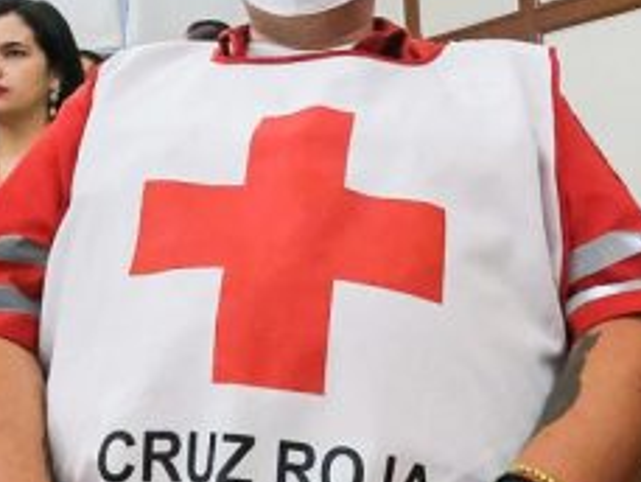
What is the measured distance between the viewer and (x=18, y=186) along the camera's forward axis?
2.99ft

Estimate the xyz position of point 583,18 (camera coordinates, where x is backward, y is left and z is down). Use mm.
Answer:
(-3940, -1062, -894)

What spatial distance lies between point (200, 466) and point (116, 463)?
0.07 metres

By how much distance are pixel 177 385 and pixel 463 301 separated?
0.23 meters

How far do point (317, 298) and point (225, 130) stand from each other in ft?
0.66

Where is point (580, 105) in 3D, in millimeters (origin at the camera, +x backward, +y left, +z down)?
(-3956, -1056, -548)

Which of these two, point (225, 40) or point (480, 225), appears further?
point (225, 40)

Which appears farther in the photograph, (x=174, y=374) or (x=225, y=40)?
(x=225, y=40)

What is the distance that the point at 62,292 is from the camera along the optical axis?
0.85 metres

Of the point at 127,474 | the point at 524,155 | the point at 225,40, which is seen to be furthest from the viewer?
the point at 225,40

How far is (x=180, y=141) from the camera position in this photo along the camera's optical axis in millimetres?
876

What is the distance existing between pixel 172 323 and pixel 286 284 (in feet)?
0.30

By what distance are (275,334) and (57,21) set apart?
204cm

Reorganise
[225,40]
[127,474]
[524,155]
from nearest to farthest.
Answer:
[127,474] < [524,155] < [225,40]

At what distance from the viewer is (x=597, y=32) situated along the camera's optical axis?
390 centimetres

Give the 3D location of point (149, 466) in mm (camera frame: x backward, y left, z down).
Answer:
(-730, 124, 165)

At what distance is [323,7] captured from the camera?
3.59 feet

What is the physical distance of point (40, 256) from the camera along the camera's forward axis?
2.92 ft

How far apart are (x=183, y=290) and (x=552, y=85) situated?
404 mm

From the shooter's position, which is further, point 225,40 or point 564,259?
point 225,40

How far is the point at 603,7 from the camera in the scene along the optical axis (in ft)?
12.6

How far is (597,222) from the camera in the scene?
859 mm

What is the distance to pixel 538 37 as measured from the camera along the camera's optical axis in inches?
163
